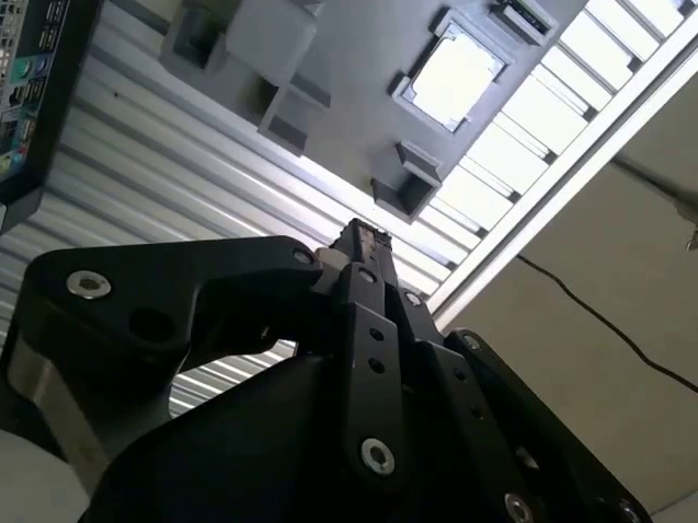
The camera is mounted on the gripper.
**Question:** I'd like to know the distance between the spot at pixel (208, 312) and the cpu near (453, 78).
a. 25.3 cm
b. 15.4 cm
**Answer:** a.

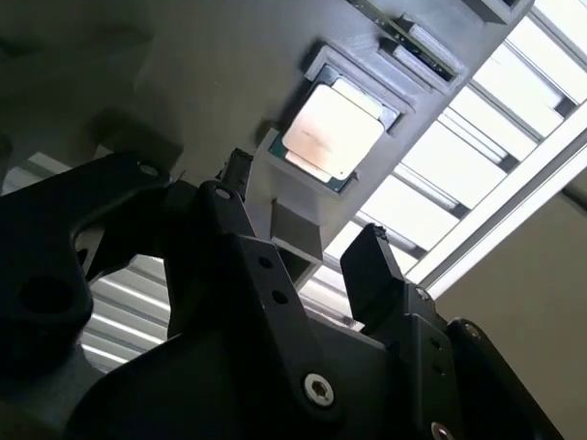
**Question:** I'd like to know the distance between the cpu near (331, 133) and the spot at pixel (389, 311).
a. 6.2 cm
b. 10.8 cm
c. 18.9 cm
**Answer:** b.

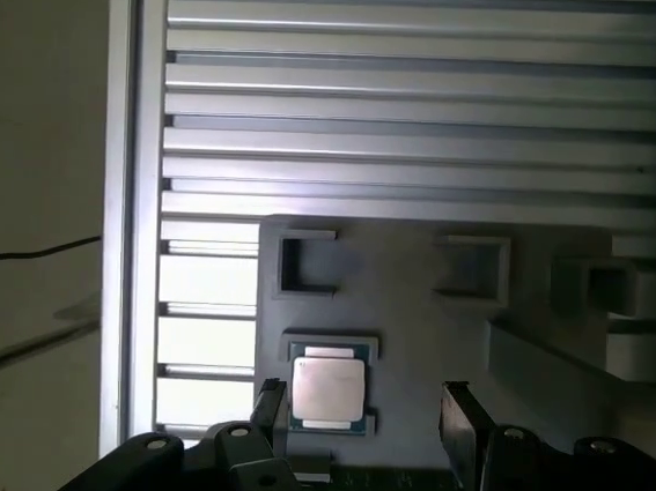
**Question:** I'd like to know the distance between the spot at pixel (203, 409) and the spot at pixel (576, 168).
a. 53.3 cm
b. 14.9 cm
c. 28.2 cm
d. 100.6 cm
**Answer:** c.

